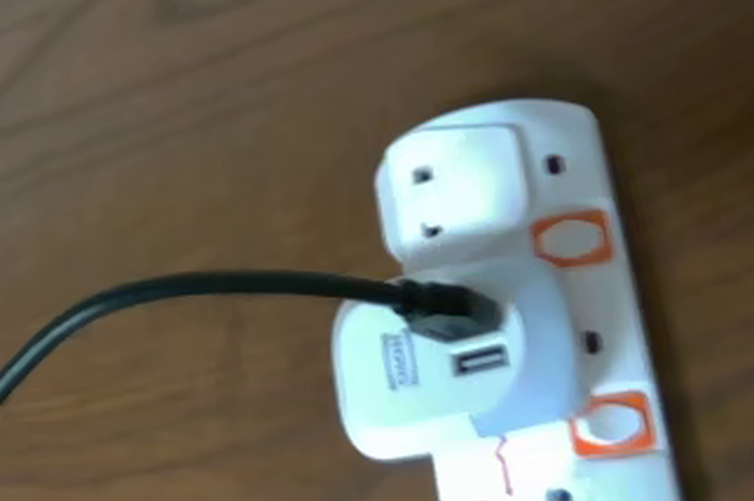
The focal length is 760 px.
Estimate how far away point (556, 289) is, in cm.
19.3
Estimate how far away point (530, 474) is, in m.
0.216
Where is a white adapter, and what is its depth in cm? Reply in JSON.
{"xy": [434, 394], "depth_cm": 19.8}
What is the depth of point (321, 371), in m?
0.281
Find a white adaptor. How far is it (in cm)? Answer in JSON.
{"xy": [528, 401], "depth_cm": 19.0}
